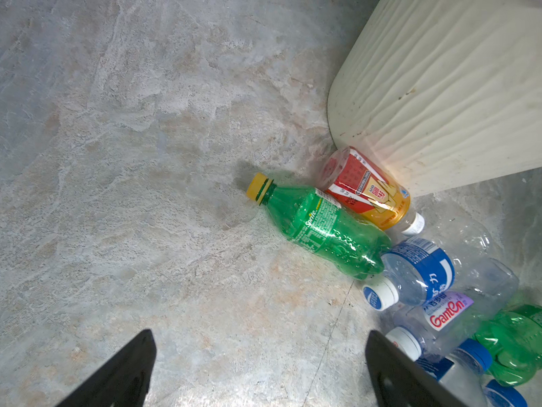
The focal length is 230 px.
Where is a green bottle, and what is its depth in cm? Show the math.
Location: (311, 218)
Edge pixels: (251, 183), (381, 261)
Apparent size = √((381 - 251)² + (261 - 183)²) = 152 px
Physical size ≈ 15.3 cm
Distance from the camera = focal length · physical size / apparent size = 230 · 15.3 / 152 = 23.2 cm
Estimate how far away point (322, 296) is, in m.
0.275
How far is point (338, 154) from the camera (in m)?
0.270
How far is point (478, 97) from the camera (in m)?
0.165
